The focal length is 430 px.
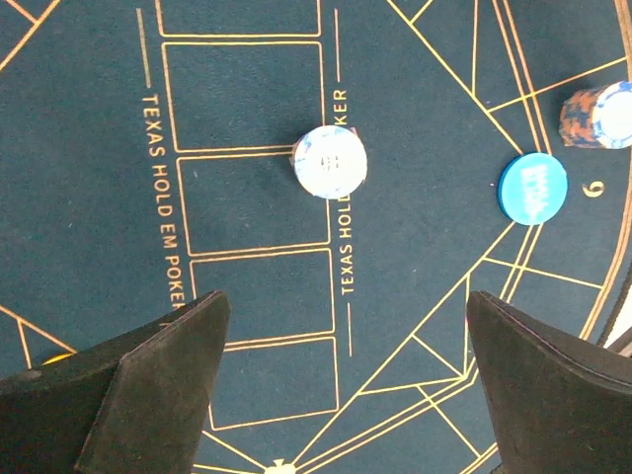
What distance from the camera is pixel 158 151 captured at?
0.841 ft

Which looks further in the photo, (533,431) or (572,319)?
(572,319)

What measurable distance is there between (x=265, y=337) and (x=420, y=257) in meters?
0.12

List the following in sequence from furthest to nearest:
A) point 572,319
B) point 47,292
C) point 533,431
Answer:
point 572,319
point 47,292
point 533,431

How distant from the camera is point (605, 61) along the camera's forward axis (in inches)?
10.69

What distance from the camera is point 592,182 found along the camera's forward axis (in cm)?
29.0

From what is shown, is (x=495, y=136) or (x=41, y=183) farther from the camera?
(x=495, y=136)

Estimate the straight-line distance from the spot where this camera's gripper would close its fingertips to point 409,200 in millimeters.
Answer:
146

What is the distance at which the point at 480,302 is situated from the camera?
0.425ft

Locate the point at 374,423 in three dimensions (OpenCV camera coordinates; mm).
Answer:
(45, 140, 314)

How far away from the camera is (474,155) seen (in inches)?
10.89

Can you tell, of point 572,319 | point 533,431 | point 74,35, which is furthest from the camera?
point 572,319

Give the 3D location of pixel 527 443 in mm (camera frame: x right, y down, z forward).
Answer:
(49, 48, 93)

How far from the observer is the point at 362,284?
11.36 inches

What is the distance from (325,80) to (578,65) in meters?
0.17

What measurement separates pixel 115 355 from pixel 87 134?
20.1 cm

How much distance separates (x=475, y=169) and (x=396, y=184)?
0.06 meters

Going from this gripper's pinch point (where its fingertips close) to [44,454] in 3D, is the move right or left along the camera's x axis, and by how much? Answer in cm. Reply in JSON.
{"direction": "left", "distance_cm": 5.1}

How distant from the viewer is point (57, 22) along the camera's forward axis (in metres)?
0.24

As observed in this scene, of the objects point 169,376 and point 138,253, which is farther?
point 138,253

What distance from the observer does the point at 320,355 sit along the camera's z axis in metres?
0.30

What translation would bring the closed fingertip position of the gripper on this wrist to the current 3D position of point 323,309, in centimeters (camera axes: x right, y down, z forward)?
(-0.7, 2.9, 14.1)

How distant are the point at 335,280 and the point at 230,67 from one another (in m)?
0.15

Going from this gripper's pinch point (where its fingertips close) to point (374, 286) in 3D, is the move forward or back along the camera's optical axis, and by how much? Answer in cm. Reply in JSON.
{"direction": "forward", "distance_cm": 14.1}

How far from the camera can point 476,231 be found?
0.29 meters

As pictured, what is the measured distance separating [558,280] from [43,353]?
1.161 feet

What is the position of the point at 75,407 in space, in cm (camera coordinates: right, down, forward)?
(-3.7, 2.7, 7.0)
